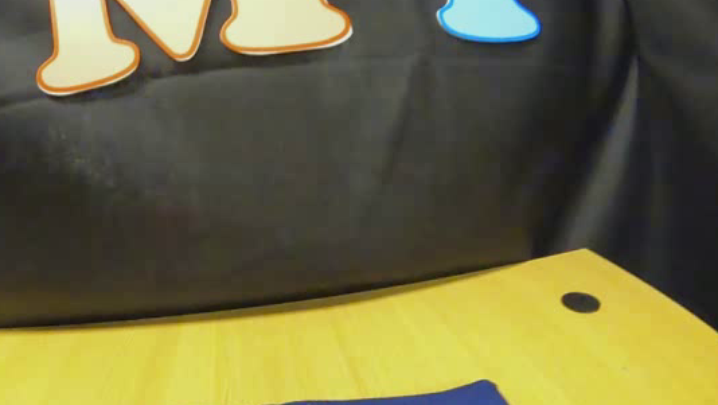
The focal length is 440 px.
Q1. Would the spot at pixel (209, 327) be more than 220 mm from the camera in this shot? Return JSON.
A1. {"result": true}

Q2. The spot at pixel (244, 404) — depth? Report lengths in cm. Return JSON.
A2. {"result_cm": 33.9}

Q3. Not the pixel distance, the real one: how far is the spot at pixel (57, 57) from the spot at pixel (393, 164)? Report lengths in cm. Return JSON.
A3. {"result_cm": 41.4}

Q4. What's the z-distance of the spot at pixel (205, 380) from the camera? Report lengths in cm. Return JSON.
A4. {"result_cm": 37.2}

